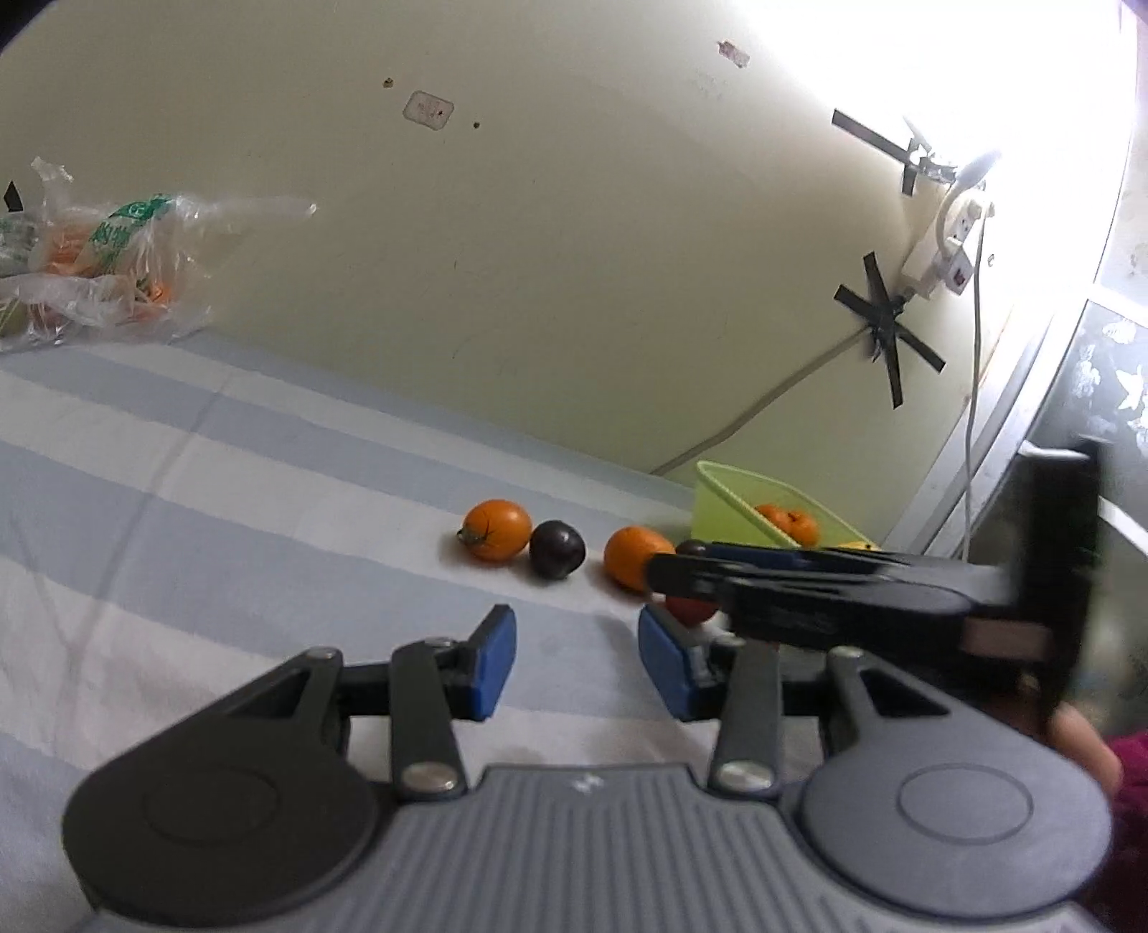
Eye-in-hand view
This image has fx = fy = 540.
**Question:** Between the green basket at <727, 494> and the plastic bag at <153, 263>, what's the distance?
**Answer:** Around 42.5 centimeters, point to point.

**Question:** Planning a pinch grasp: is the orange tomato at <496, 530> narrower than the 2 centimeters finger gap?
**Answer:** No

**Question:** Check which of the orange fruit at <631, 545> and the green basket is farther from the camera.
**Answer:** The green basket is further.

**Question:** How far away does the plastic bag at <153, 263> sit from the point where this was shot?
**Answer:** Close to 25.0 centimeters.

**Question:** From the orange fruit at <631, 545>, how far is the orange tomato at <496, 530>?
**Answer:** approx 7.1 centimeters

